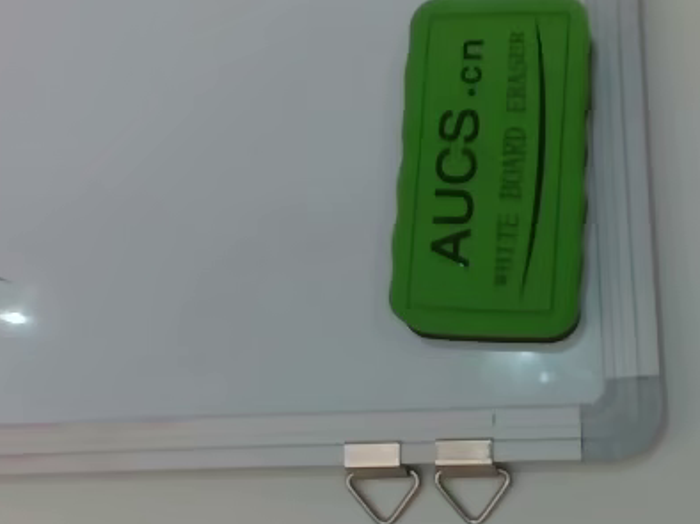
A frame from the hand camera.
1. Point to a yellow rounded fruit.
No yellow rounded fruit in this image.
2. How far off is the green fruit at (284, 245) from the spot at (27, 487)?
Not found.
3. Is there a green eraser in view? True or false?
True.
